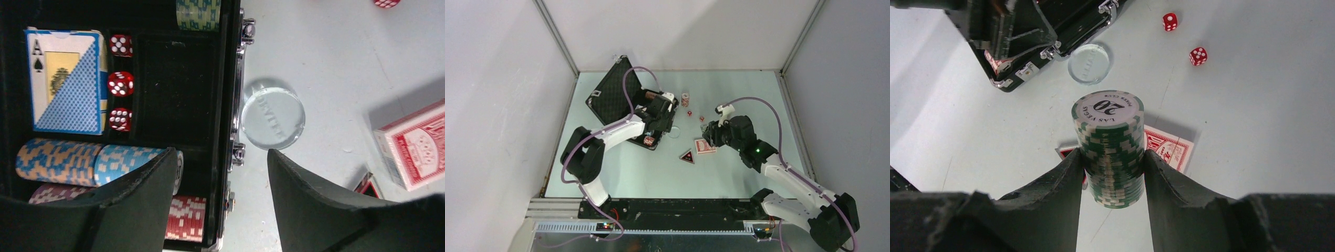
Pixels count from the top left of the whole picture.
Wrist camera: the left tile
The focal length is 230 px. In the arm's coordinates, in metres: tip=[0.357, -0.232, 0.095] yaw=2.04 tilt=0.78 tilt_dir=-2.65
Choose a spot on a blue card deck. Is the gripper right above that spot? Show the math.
Blue card deck: pixel (65, 80)
Where the gripper would land: (222, 142)
Offset right in the picture ≈ -0.139 m
Offset up in the picture ≈ 0.053 m
Picture right, in the arm's axes = (cos(yaw), sin(yaw)) = (cos(2.04), sin(2.04)) = (-0.452, 0.892)
Picture up, in the arm's axes = (-sin(yaw), cos(yaw)) = (-0.892, -0.452)
Move = offset right * picture right + offset up * picture up = -0.139 * (-0.452, 0.892) + 0.053 * (-0.892, -0.452) = (0.016, -0.148) m
Goal = tip + move = (0.357, -0.232) + (0.016, -0.148) = (0.373, -0.380) m
Distance to move = sqrt(0.016^2 + (-0.148)^2) = 0.149 m
Lined up (within 0.02 m)? 0.149 >= 0.02, so no
